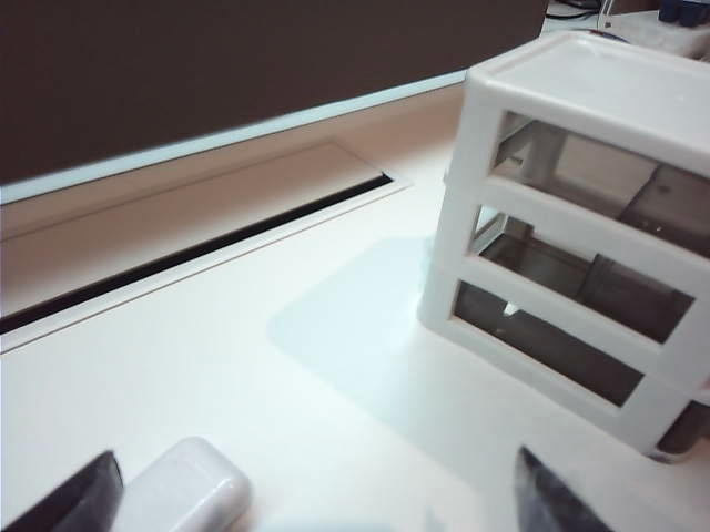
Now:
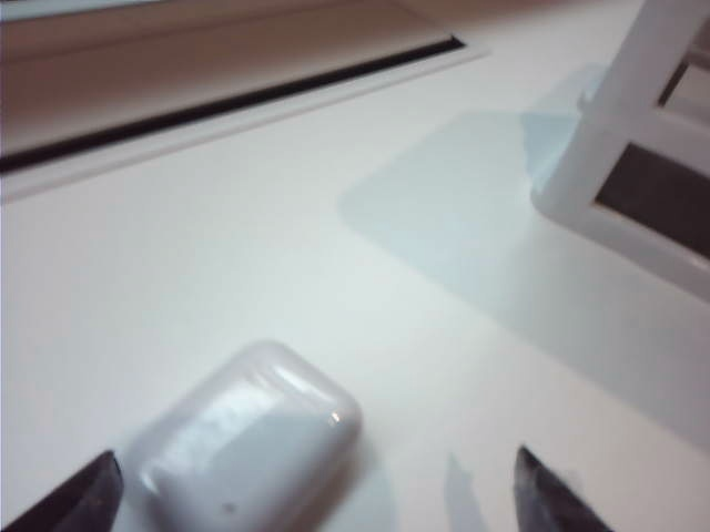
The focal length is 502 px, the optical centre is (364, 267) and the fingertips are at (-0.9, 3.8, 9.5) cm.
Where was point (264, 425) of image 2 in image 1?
[180, 494]
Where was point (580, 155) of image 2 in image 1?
[433, 285]
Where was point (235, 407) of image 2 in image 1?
[163, 483]
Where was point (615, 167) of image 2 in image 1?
[458, 293]
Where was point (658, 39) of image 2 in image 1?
[455, 215]
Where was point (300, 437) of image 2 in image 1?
[203, 501]
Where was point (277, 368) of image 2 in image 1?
[195, 456]
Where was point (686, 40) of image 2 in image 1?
[470, 216]
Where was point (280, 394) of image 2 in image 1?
[194, 473]
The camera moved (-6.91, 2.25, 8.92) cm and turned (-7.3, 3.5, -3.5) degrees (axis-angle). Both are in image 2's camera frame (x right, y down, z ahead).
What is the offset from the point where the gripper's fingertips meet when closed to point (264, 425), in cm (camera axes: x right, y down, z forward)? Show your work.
In image 1: (180, 494)
Lens distortion: small
Corrected for the turn = (180, 494) rotated by (7.3, -3.5, 3.5) degrees = (142, 413)
Disparity in x = 142 − 264 = -122 px
Pixels from centre = 142 − 364 = -222 px
Depth = (focal length × move right − pixels from centre × move ahead) / disparity = (502 × (-6.91) − (-222) × 8.92) / (-122) = (-3468.82 − (-1980.24)) / (-122) = -1488.58 / (-122) = 12.2 cm
Right of the camera = (x − centre x) × depth / focal length = (264 − 364) × 12.2 / 502 = -2.4 cm
Down from the camera = (y − centre y) × depth / focal length = (425 − 267) × 12.2 / 502 = 3.8 cm
Offset = (right, down, depth) − fingertips = (-2.4, 3.8, 12.2) − (-0.9, 3.8, 9.5) = (-1.5, 0.0, 2.7) cm
Between the fingers? no
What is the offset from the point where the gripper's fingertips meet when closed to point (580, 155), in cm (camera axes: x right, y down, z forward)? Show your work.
In image 1: (433, 285)
Lens distortion: small
Corrected for the turn = (433, 285) rotated by (7.3, -3.5, 3.5) degrees = (403, 224)
Disparity in x = 403 − 580 = -177 px
Pixels from centre = 403 − 364 = 39 px
Depth = (focal length × move right − pixels from centre × move ahead) / disparity = (502 × (-6.91) − 39 × 8.92) / (-177) = (-3468.82 − 347.88) / (-177) = -3816.7 / (-177) = 21.6 cm
Right of the camera = (x − centre x) × depth / focal length = (580 − 364) × 21.6 / 502 = 9.3 cm
Down from the camera = (y − centre y) × depth / focal length = (155 − 267) × 21.6 / 502 = -4.8 cm
Offset = (right, down, depth) − fingertips = (9.3, -4.8, 21.6) − (-0.9, 3.8, 9.5) = (10.2, -8.6, 12.1) cm
Between the fingers? no
